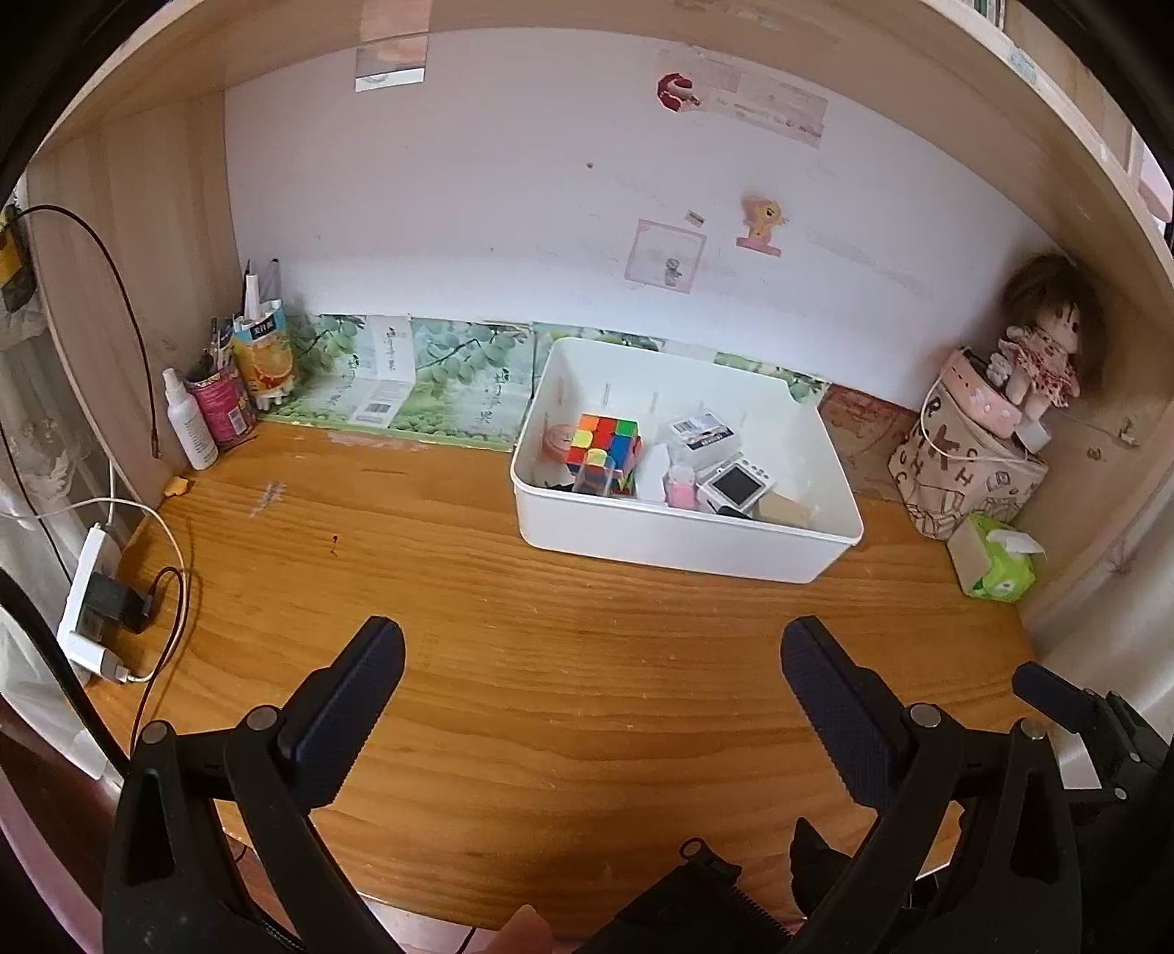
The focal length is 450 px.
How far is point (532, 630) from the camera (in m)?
0.349
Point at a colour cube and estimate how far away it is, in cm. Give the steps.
Pixel: (601, 439)
Opposite edges: (570, 444), (636, 459)
Span in the image = sqrt((636 - 570)^2 + (459 - 444)^2) = 68 px
True span: about 6.2 cm
Distance from the camera = focal length * true span / span in the image = 450 * 6.2 / 68 = 41.0 cm
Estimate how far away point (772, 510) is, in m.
0.441
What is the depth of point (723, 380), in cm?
51.3
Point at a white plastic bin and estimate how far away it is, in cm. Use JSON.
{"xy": [650, 389], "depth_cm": 53.3}
